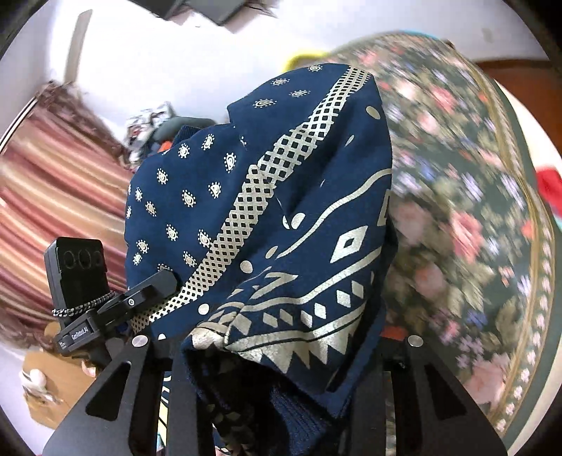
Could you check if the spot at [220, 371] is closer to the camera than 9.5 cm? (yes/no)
Yes
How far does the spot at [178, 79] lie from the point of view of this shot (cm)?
118 cm
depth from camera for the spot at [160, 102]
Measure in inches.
54 in
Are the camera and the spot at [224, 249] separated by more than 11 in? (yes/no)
No
